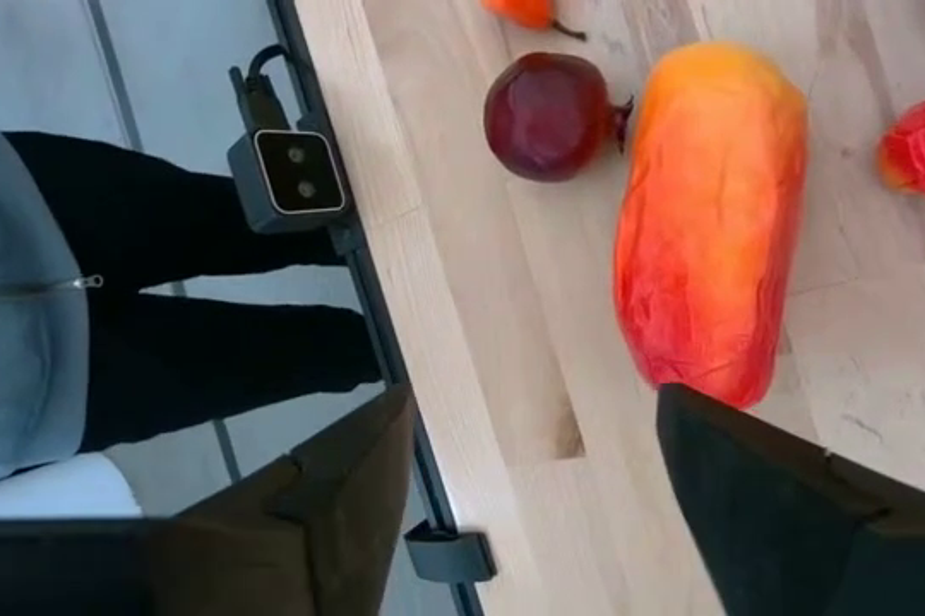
For the dark red ball, the width is 5 centimetres.
The estimated distance from the long orange-red fruit @ [710, 223] to the dark red ball @ [550, 117] is 7 centimetres.
